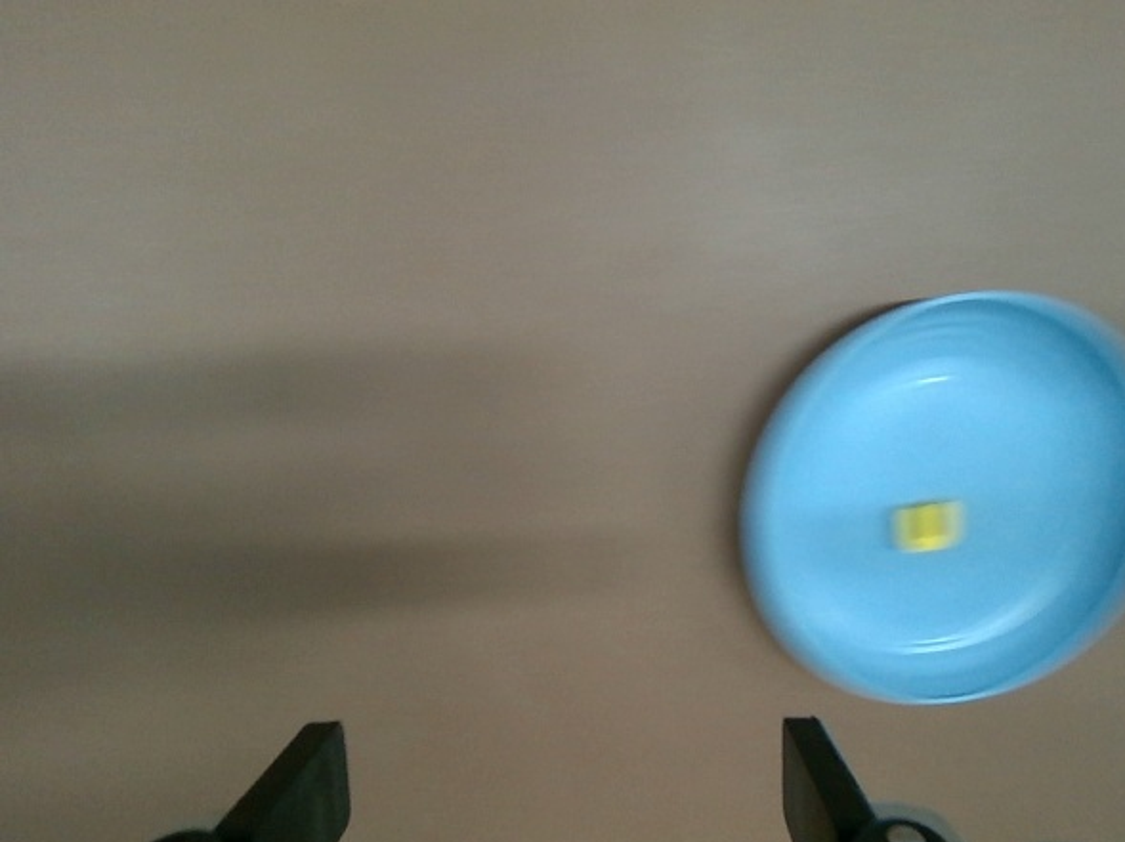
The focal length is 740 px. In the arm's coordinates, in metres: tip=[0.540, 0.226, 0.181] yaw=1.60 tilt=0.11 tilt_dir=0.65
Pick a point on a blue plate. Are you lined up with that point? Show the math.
Blue plate: pixel (954, 497)
Spot straight below the gripper: (561, 508)
Gap right in the picture ≈ 0.187 m
Gap up in the picture ≈ 0.001 m
Picture right, in the arm's axes = (cos(yaw), sin(yaw)) = (cos(1.60), sin(1.60)) = (-0.029, 1.000)
Picture up, in the arm's axes = (-sin(yaw), cos(yaw)) = (-1.000, -0.029)
Move = gap right · picture right + gap up · picture up = 0.187 · (-0.029, 1.000) + 0.001 · (-1.000, -0.029) = (-0.006, 0.187) m
Goal = tip + move = (0.540, 0.226) + (-0.006, 0.187) = (0.534, 0.413) m
Distance to move = √((-0.006)² + 0.187²) = 0.187 m
Lined up (within 0.02 m)? 0.187 ≥ 0.02, so no
